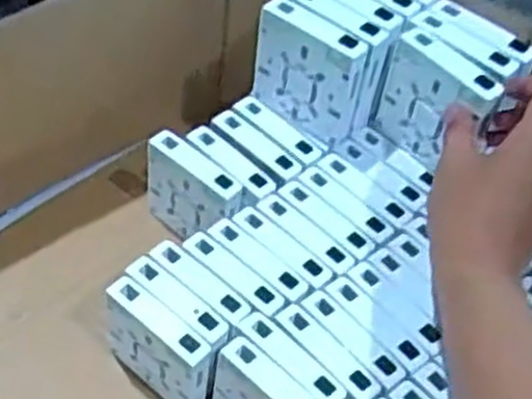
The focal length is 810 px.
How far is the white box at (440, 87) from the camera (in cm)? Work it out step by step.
Edges: (396, 41), (494, 110)
True size ≈ 8.8 cm
Size in pixels = √((494 - 396)² + (110 - 41)²) = 120 px
Depth = focal length · true size / size in pixels = 810 · 8.8 / 120 = 59.4 cm
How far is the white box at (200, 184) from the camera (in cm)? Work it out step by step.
Edges: (149, 138), (237, 211)
True size ≈ 9.4 cm
Size in pixels = √((237 - 149)² + (211 - 138)²) = 114 px
Depth = focal length · true size / size in pixels = 810 · 9.4 / 114 = 66.8 cm
